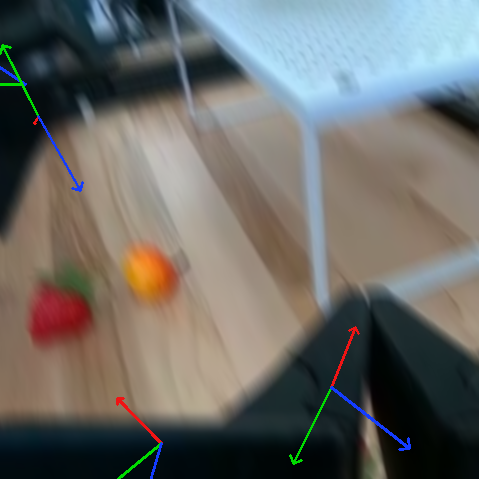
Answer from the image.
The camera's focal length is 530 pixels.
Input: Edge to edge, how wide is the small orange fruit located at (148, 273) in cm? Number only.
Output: 3.3
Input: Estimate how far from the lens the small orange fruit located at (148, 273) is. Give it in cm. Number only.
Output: 32.5
